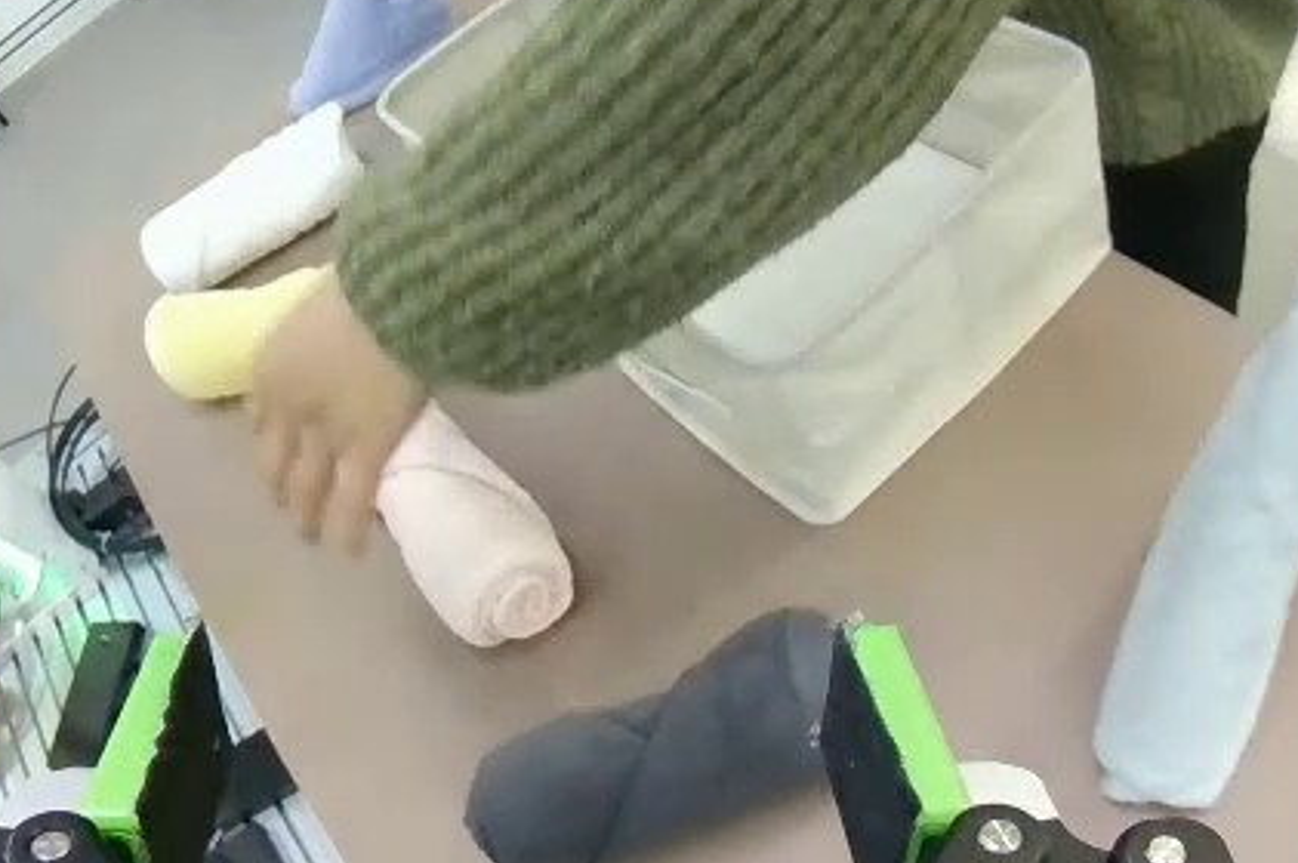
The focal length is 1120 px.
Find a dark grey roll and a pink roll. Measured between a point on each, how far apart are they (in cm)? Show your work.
Dark grey roll: pixel (599, 787), depth: about 49.1 cm
Pink roll: pixel (482, 553), depth: about 60.0 cm
Gap in the image plane: about 10.8 cm
Depth gap = 60.0 - 49.1 = 10.9 cm
Distance = sqrt(gap in the image plane^2 + depth gap^2) = sqrt(10.8^2 + 10.9^2) = 15.3 cm
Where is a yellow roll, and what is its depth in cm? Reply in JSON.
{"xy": [201, 337], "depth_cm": 84.4}
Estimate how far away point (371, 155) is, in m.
1.05
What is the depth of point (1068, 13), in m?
0.62
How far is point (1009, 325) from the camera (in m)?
0.61
